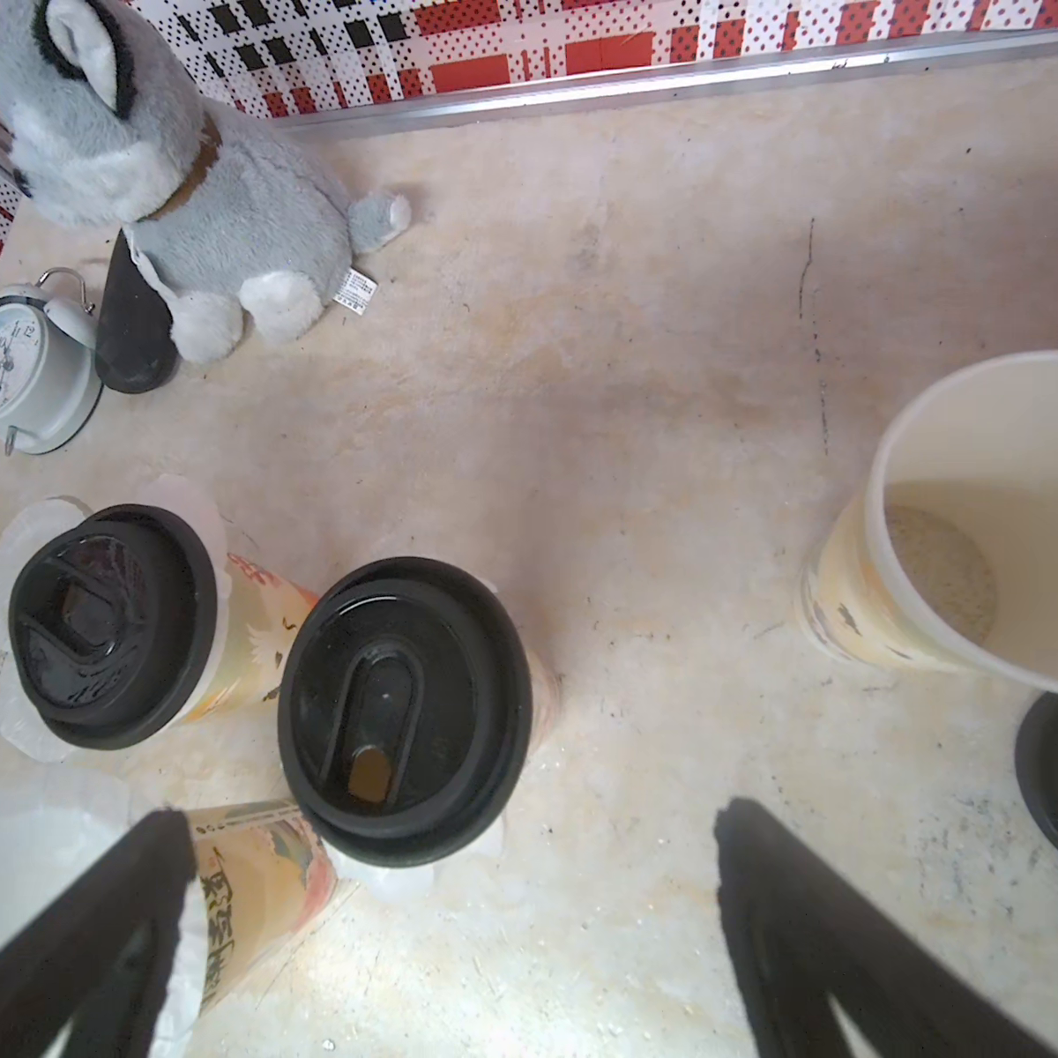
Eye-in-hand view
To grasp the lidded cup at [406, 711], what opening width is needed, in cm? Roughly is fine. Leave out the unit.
8
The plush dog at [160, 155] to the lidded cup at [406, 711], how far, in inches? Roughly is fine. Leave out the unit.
13
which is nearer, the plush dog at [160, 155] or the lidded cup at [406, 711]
lidded cup
